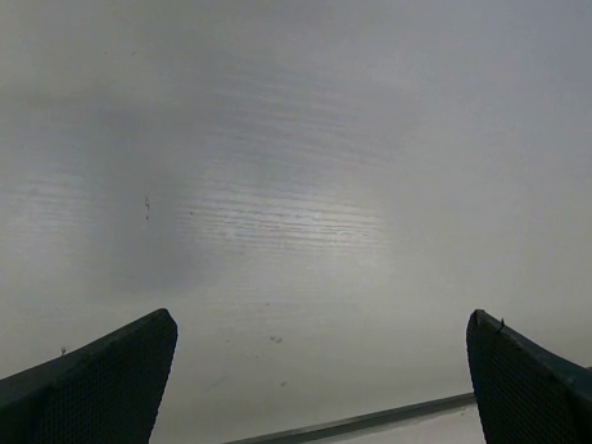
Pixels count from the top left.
viewer distance to the surface at (177, 34): 22 cm
the surface at (450, 420) depth (from camera): 44 cm
dist the surface at (574, 316) to the surface at (177, 34): 44 cm
est. distance the surface at (425, 54) to the surface at (168, 249): 17 cm
the surface at (438, 137) to the surface at (450, 420) straight line: 27 cm
distance from camera to the surface at (425, 54): 27 cm
the surface at (438, 137) depth from viewpoint: 30 cm
